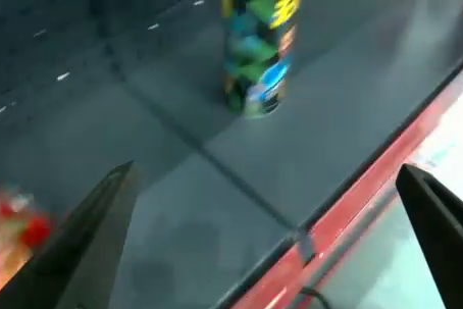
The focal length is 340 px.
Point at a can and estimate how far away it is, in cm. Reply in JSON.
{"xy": [260, 19], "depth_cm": 28.6}
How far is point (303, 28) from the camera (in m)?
0.475
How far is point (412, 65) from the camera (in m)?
0.436
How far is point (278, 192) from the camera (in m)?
0.336
